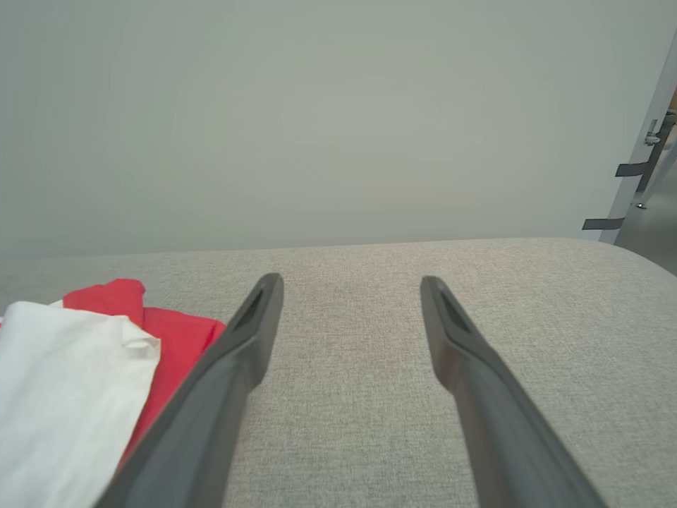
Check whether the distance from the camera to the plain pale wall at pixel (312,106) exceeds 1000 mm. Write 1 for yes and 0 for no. 0
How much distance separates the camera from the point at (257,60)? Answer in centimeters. 46.9
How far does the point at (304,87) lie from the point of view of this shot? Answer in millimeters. 484
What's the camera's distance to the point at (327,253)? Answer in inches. 14.9
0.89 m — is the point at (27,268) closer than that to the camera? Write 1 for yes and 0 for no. 1
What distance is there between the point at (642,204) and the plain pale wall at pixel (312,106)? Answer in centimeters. 152.2
